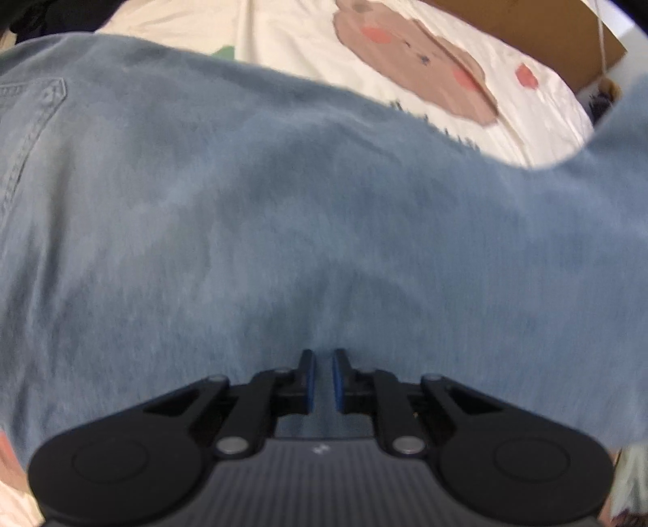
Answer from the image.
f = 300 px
Could you tell me how far apart the point at (496, 237) and the point at (109, 380) really are (cm)?
Close to 26.9 centimetres.

Who is nearer to the camera, the point at (533, 174) or the point at (282, 133)?
The point at (282, 133) is closest.

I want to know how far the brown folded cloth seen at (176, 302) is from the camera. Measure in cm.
I can't see the brown folded cloth here.

how far apart the point at (177, 293) and the jeans seen at (283, 226)
Measure in cm.
Just about 6.7 centimetres.

